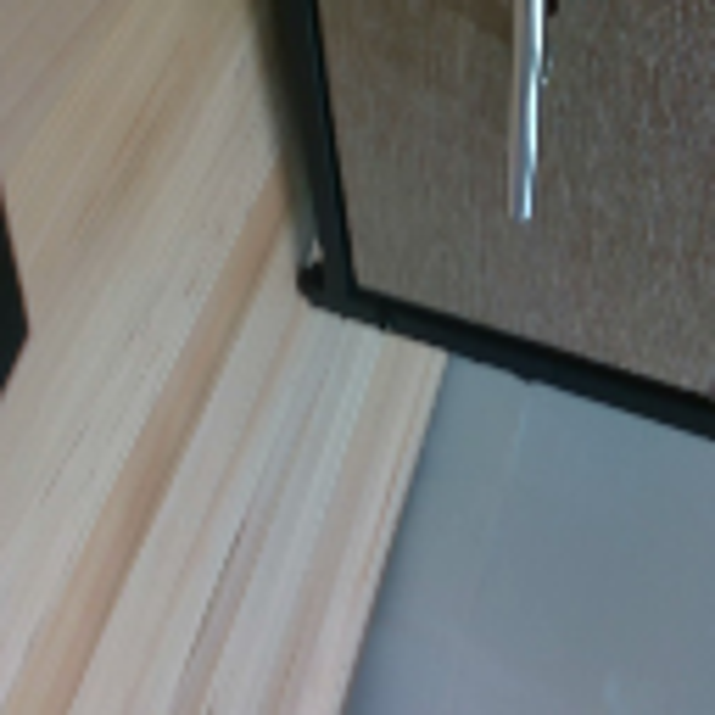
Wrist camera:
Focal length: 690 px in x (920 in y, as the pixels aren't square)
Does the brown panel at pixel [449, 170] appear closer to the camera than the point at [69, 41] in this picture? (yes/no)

No

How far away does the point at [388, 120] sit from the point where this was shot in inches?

13.4

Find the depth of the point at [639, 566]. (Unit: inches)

27.9

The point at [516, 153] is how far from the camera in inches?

11.5

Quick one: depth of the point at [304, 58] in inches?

13.2

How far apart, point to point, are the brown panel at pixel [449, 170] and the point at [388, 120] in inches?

1.4

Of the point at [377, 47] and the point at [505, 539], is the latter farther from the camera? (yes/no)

Yes

